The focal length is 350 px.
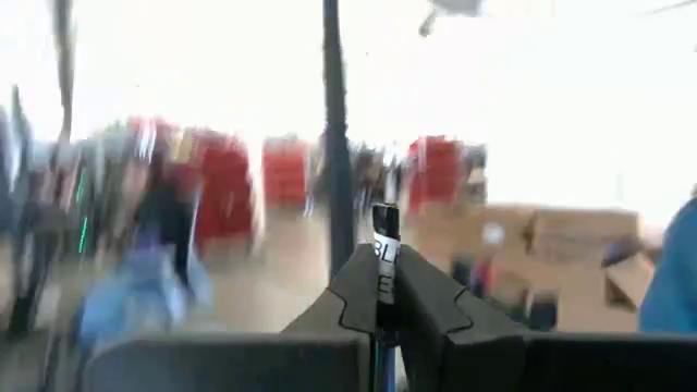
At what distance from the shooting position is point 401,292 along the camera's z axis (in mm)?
84

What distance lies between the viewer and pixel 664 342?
0.113 ft

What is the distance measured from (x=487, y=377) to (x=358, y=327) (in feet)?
0.074

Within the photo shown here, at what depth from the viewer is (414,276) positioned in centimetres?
8.1

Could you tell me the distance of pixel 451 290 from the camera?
73mm

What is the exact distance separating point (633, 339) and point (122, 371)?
0.169ft

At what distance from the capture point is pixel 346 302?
2.69 inches

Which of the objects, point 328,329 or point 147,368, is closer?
point 147,368

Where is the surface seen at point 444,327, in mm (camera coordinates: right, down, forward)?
(16, 22, 60)

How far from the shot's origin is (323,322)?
0.061 meters

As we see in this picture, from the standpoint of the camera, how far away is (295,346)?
3.5 centimetres

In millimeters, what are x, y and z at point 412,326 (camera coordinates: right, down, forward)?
(13, 28, 76)

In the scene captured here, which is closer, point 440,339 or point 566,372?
point 566,372

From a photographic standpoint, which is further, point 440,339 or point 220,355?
point 440,339

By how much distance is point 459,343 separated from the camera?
54 mm

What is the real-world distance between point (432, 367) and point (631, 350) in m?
0.036

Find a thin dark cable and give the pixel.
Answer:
(329,131)

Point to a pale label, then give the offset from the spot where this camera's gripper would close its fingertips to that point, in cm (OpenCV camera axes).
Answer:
[383, 250], offset (-0.1, -0.5, -1.3)
